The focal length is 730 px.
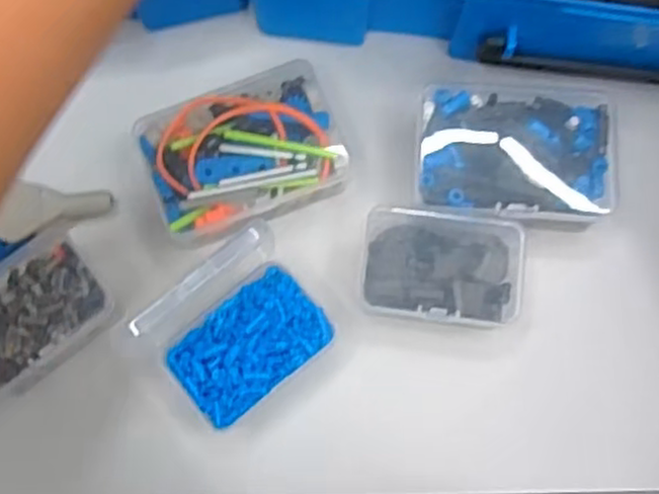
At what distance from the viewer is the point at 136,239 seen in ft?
1.234

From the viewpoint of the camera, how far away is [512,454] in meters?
0.355

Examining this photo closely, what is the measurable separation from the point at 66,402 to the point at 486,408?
20.8 cm

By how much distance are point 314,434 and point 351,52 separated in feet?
0.661

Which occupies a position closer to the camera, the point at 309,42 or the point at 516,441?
the point at 516,441

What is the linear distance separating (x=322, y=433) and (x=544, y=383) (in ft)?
0.367

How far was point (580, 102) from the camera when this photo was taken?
0.363m

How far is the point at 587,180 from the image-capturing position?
1.175 feet

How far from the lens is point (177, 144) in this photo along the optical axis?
34.8 centimetres

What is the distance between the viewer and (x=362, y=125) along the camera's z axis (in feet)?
1.257

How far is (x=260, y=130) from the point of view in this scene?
0.352 metres

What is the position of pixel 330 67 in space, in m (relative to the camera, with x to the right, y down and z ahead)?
(0.000, -0.096, 0.389)

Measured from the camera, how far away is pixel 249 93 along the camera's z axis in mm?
363

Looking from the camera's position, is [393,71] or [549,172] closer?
[549,172]

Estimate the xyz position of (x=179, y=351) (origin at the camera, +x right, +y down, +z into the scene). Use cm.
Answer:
(-7.0, 4.9, 33.4)

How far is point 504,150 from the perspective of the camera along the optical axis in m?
0.355

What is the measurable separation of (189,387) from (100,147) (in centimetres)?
13.6

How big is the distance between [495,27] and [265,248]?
156 mm

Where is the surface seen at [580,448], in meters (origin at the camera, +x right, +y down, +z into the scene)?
(0.122, 0.098, 0.356)

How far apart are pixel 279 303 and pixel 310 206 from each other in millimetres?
63
